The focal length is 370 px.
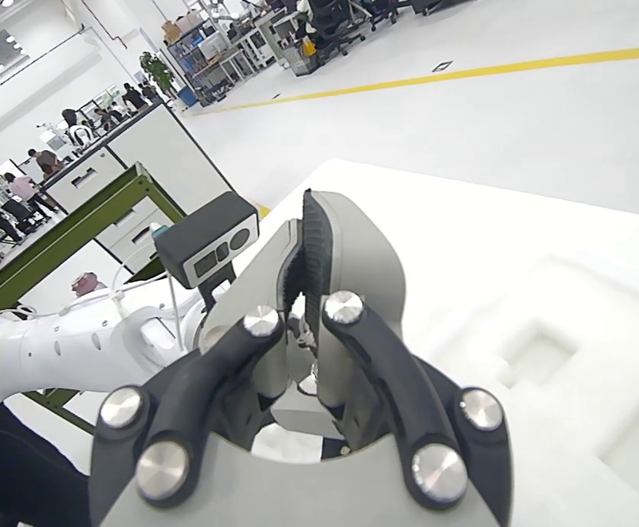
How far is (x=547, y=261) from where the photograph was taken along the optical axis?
1.117 feet

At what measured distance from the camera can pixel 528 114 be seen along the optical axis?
154.6 centimetres

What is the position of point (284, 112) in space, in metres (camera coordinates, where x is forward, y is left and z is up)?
(4.016, 0.429, 1.685)

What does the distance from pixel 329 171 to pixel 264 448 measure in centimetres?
53.4

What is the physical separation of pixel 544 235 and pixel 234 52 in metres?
6.75

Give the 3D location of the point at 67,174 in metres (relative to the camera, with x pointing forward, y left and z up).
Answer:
(1.752, 1.260, 0.433)

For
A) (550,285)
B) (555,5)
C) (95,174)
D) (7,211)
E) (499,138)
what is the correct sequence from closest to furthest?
(550,285) → (499,138) → (95,174) → (555,5) → (7,211)

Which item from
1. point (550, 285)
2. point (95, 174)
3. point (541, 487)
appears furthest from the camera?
point (95, 174)

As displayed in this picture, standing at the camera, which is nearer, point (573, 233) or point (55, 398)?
point (573, 233)

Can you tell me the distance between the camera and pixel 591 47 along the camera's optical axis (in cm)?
160.2

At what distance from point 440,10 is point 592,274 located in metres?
4.31

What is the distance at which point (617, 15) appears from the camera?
164.9 cm

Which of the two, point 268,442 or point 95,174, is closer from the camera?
point 268,442

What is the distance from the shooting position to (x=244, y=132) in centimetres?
436.5

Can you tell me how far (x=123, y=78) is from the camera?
5936 millimetres

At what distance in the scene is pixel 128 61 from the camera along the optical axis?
5.87m

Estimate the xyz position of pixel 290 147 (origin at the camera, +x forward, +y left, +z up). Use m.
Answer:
(3.109, 0.275, 0.988)

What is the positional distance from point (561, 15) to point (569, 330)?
2600 millimetres

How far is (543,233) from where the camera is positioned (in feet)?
1.27

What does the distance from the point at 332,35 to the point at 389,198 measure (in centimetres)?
483.4

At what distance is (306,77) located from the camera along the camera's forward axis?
184.33 inches

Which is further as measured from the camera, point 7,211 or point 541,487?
point 7,211

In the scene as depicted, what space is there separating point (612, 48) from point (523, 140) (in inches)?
26.90
